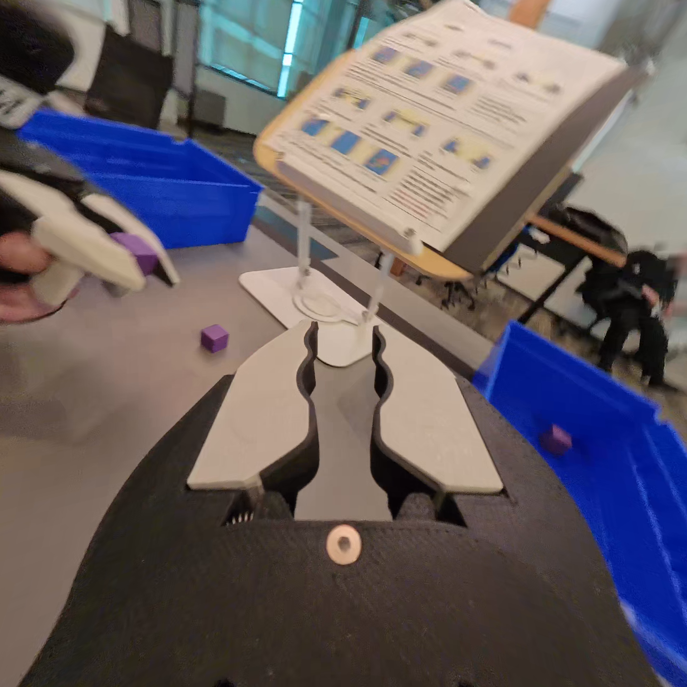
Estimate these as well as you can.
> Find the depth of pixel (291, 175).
34.4 cm
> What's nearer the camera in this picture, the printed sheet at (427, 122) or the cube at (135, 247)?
the cube
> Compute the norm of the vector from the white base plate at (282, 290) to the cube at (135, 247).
27.6 cm
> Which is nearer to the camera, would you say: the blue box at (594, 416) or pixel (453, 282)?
the blue box at (594, 416)
